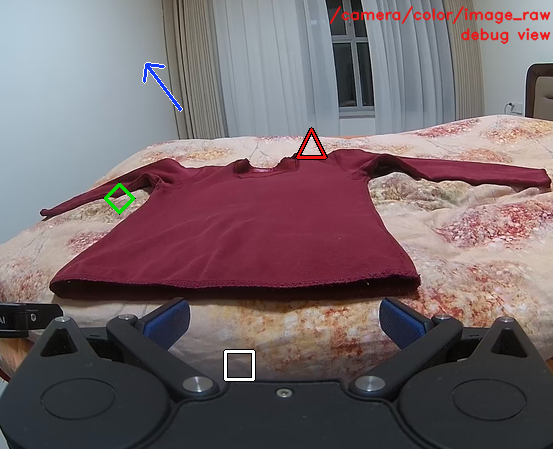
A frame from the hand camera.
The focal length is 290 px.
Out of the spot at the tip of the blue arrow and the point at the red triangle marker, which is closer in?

The point at the red triangle marker

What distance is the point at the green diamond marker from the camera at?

About 57.4 centimetres

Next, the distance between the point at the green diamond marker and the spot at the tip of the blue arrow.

About 230.7 centimetres

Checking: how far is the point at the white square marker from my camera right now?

About 20.9 centimetres

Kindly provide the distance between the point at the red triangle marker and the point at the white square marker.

About 74.2 centimetres

